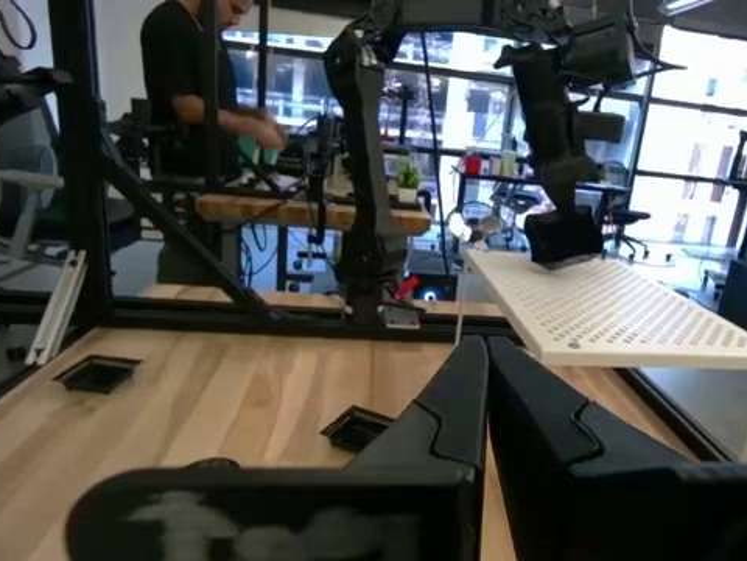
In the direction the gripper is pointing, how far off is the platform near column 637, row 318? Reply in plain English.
The axial distance from the jaws to the platform near column 637, row 318 is 34.8 cm.

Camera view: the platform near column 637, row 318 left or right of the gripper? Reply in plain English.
From the hand's current position, the platform near column 637, row 318 is to the right.

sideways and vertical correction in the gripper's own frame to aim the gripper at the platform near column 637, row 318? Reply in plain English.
In gripper coordinates, pointing the fingers straight at the platform near column 637, row 318 calls for a shift of 17.1 cm right and 15.4 cm down.

